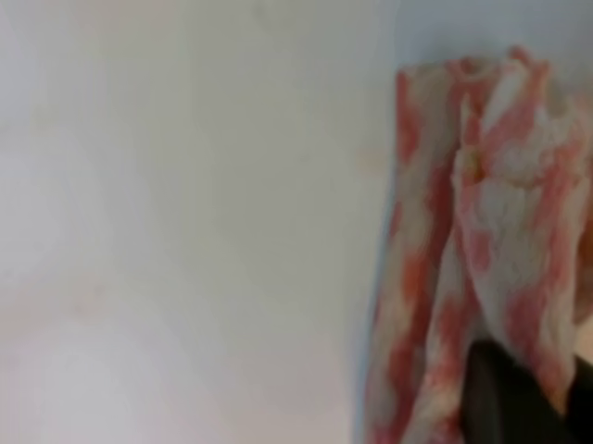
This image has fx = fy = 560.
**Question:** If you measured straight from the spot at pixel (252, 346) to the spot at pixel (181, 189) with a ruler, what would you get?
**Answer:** 2.3 inches

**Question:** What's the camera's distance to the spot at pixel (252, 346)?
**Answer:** 7.6 inches

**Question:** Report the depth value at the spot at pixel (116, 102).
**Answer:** 7.4 inches

